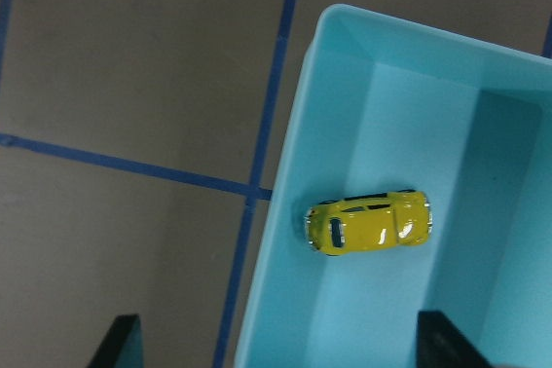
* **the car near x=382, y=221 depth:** 38cm.
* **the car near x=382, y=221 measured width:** 5cm.
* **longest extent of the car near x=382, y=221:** 11cm.
